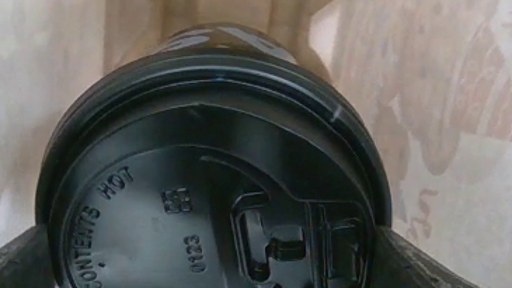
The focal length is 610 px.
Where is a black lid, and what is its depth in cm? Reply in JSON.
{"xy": [211, 197], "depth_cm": 13.5}
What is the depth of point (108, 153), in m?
0.130
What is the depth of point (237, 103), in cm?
12.8
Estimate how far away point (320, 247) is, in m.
0.137
